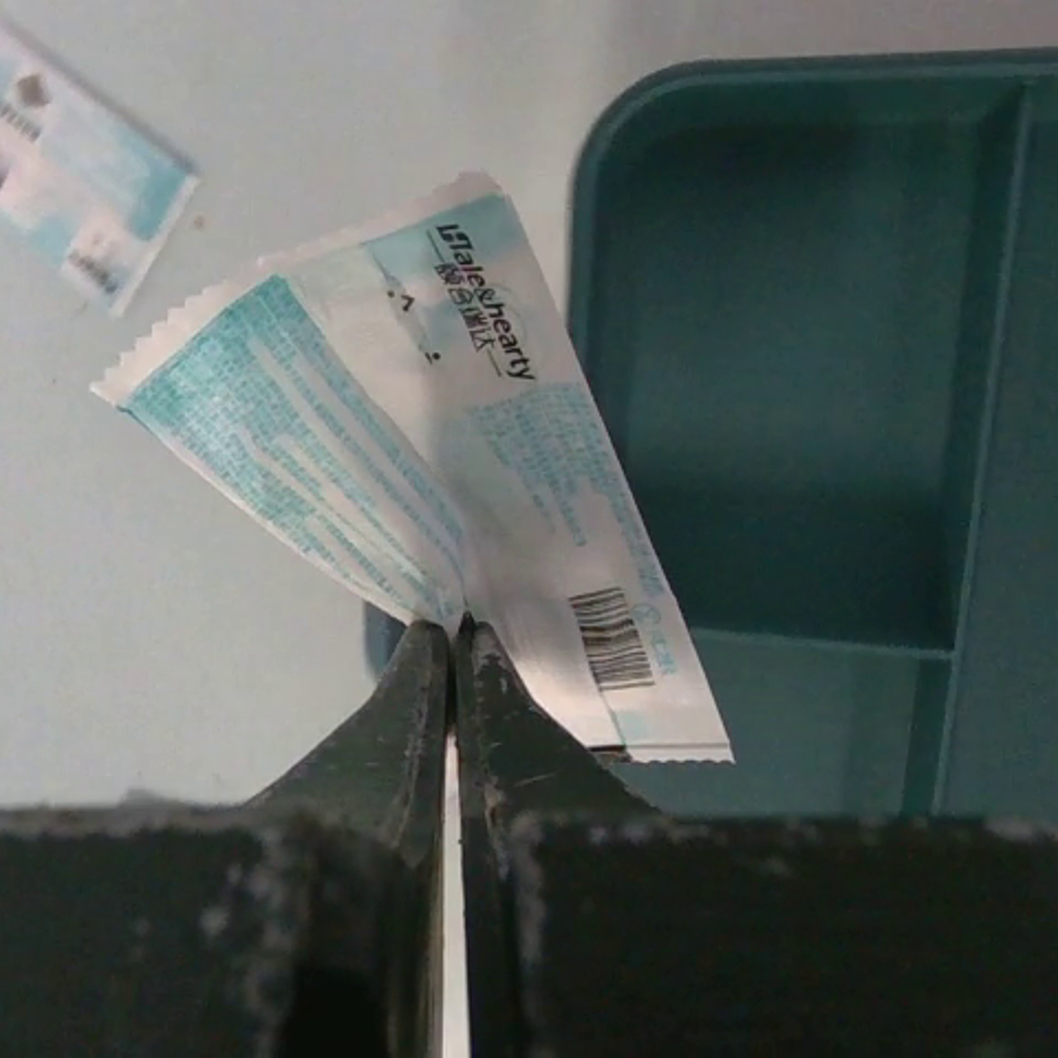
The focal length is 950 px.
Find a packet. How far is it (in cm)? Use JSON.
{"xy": [31, 144], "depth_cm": 34.7}
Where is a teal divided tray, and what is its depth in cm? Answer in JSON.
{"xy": [977, 307], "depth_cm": 17.8}
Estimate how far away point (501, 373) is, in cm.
12.4
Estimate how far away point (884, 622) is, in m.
0.20
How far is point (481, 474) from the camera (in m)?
0.13
